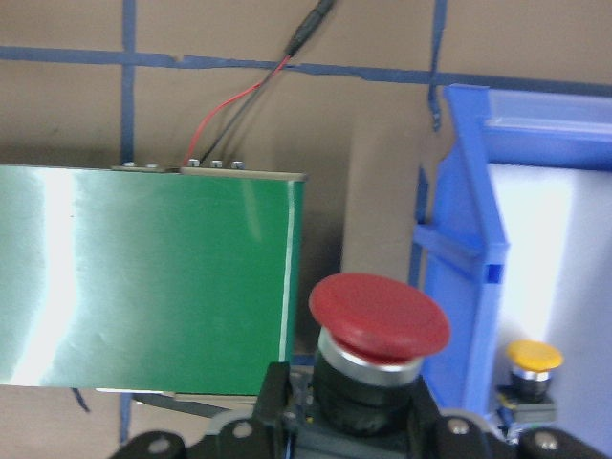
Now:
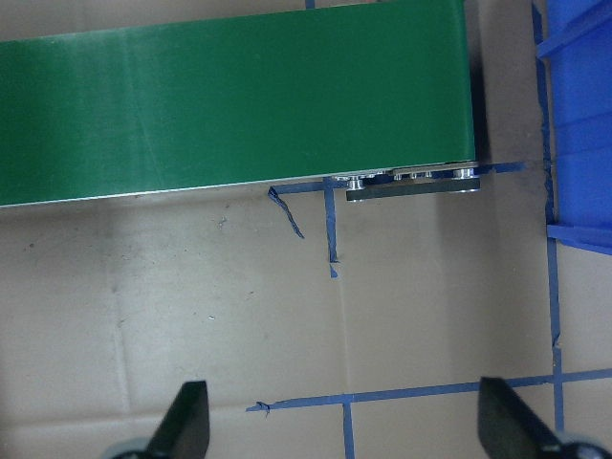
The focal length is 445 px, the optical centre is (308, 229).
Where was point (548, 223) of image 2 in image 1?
hidden
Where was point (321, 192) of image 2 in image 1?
hidden
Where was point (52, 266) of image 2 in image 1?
out of view
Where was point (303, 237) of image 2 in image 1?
[89, 411]
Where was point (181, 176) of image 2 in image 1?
out of view
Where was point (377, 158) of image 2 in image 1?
[156, 377]
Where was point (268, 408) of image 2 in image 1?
out of view
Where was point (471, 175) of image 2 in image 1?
hidden
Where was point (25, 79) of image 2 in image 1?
out of view
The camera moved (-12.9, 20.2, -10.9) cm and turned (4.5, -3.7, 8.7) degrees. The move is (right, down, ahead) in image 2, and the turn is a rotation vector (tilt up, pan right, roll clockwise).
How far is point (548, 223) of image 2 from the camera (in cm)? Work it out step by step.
In image 1: hidden, so can't triangulate
Depth: about 48.4 cm
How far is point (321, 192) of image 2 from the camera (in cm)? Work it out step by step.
In image 1: hidden, so can't triangulate
Depth: about 48.3 cm
